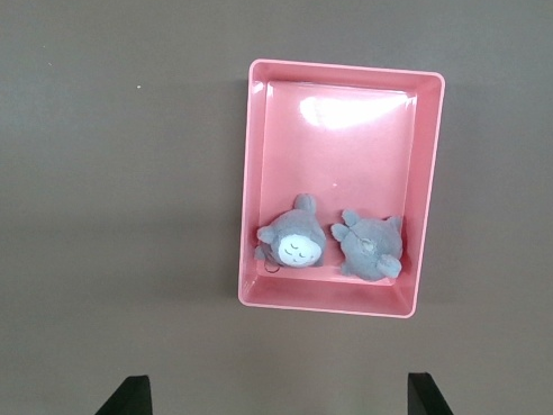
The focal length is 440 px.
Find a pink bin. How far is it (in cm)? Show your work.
Location: (344, 136)
Edges: (328, 310), (348, 66)
Size in pixels = √((348 − 328)² + (310 − 66)²) = 245 px
Physical size ≈ 32.5 cm
Depth = focal length × physical size / size in pixels = 440 × 32.5 / 245 = 58.4 cm
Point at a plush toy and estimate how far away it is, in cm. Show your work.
Location: (371, 244)
Edges: (366, 219), (366, 280)
Size in pixels = 280 − 219 = 61 px
Physical size ≈ 8.7 cm
Depth = focal length × physical size / size in pixels = 440 × 8.7 / 61 = 62.8 cm
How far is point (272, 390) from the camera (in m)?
0.727
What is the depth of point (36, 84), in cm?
63.8
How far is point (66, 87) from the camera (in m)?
0.638
